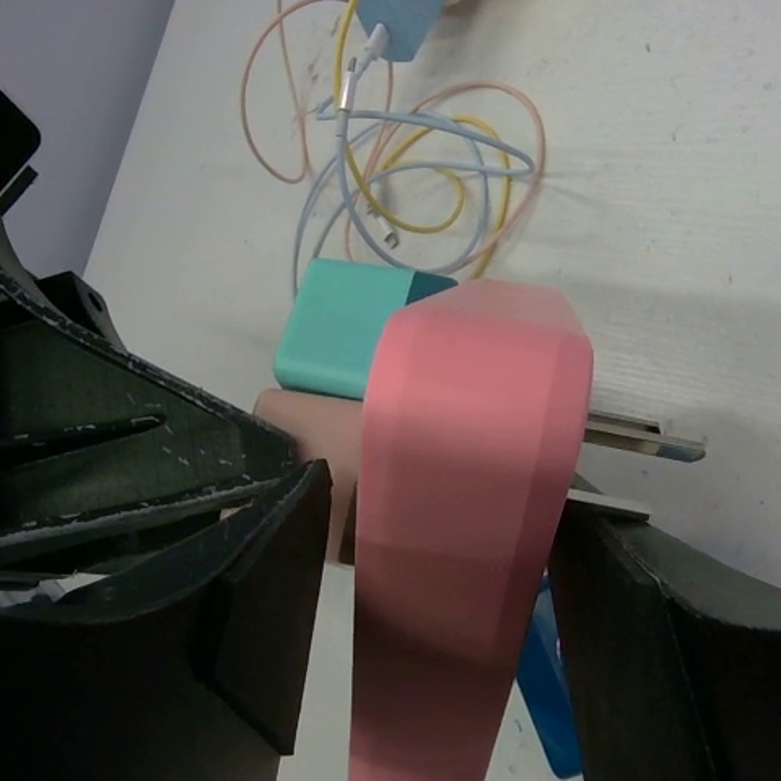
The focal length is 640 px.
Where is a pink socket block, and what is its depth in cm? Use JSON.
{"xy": [475, 410], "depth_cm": 8.3}
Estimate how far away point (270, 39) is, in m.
0.53
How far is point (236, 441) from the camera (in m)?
0.15
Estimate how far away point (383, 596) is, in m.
0.10
